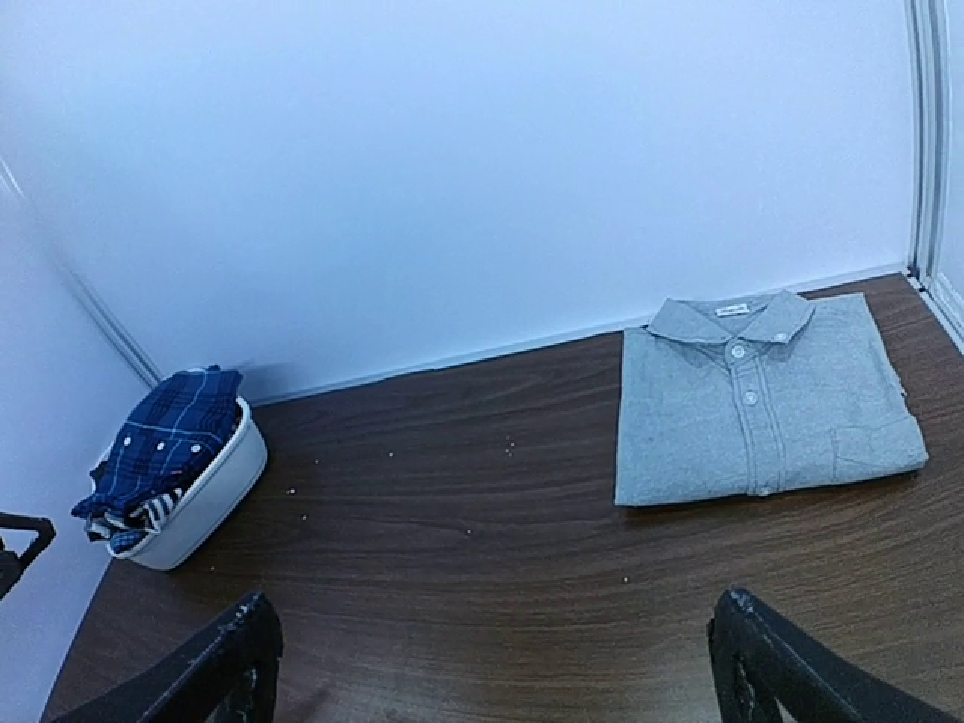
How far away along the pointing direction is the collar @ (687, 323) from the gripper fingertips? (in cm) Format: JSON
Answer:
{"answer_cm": 37.7}
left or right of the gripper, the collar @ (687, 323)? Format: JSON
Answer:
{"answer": "right"}
